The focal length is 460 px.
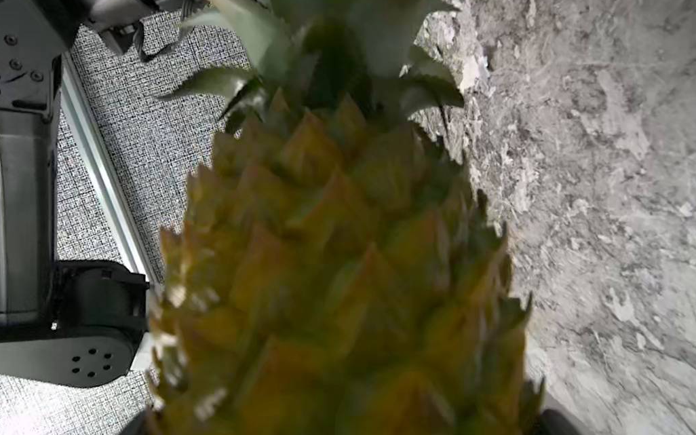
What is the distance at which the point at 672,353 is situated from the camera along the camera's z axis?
20.0cm

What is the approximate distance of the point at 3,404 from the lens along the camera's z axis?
0.82m

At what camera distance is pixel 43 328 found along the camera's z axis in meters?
0.37

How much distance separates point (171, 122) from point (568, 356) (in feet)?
2.34

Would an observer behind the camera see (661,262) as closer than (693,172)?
No

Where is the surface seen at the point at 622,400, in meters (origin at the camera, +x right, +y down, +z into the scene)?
(0.145, 0.089, 0.247)

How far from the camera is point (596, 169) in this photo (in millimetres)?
203

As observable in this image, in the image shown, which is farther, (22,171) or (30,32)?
(22,171)

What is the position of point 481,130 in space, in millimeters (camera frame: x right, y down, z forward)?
(86, -53, 287)

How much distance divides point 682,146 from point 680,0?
46 mm

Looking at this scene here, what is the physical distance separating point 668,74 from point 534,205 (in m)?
0.11

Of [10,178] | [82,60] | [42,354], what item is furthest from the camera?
[82,60]

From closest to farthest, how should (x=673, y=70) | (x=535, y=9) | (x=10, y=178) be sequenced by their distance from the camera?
(x=673, y=70)
(x=535, y=9)
(x=10, y=178)

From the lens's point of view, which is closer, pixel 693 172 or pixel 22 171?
pixel 693 172

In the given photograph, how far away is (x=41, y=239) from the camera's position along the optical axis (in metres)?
0.32

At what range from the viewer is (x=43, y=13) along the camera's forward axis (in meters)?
0.24

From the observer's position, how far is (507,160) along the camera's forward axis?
0.890 feet

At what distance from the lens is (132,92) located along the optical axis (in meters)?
0.77

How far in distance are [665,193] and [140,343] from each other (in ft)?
1.32

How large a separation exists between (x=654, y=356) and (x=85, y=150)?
0.81 metres

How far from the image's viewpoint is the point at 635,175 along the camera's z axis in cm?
18.3

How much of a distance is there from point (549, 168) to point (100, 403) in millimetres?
901

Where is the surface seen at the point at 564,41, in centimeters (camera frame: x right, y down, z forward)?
(9.5, -7.2, 19.4)
